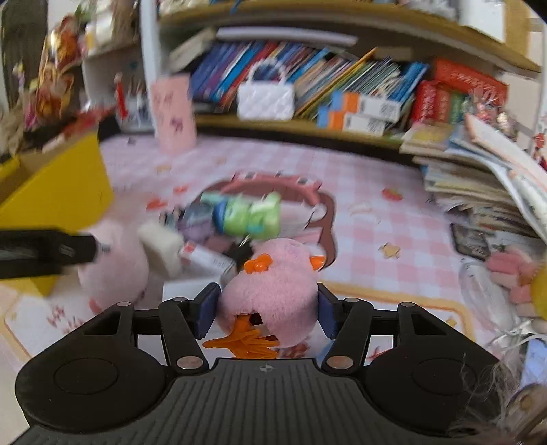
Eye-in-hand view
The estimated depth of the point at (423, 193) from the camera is 37 centimetres.
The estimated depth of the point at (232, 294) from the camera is 12 centimetres.
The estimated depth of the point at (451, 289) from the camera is 22 centimetres.
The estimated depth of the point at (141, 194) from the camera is 37 centimetres.
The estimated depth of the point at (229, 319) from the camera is 11 centimetres.
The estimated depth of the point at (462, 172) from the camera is 28 centimetres.
